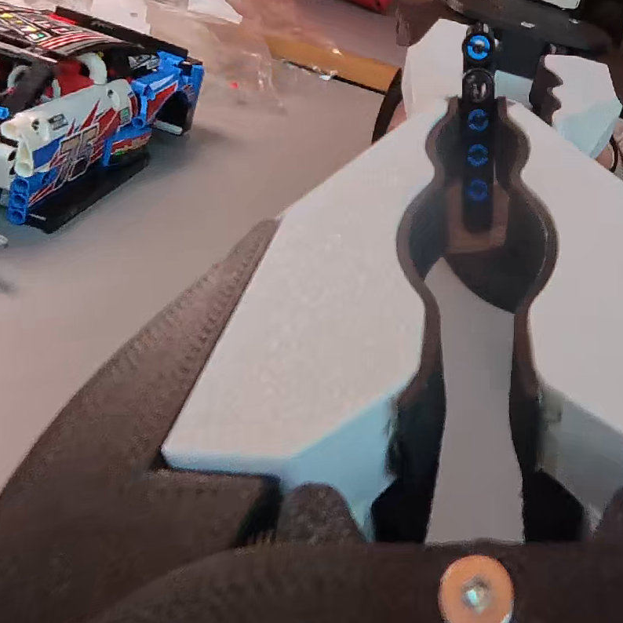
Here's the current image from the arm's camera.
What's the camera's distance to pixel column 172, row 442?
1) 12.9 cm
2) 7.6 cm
2
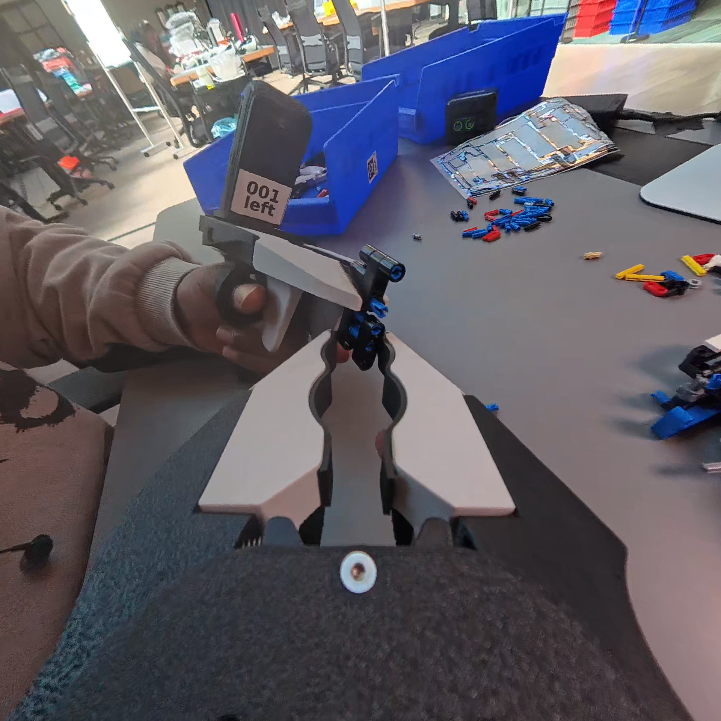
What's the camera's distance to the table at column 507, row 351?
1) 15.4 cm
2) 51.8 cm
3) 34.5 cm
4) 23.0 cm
4
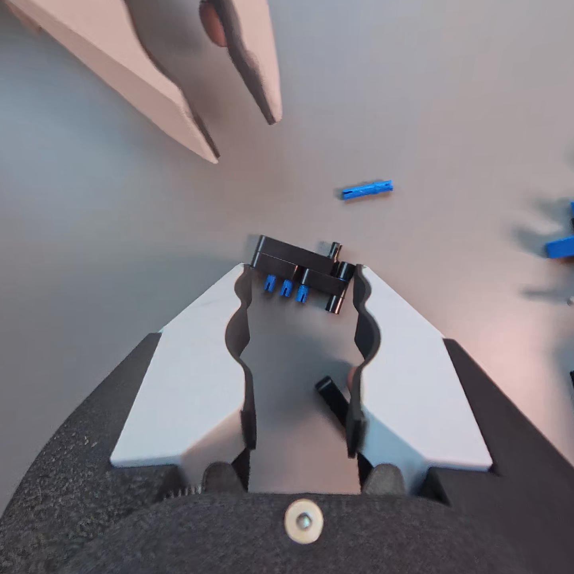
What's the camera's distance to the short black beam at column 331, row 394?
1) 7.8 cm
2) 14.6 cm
2
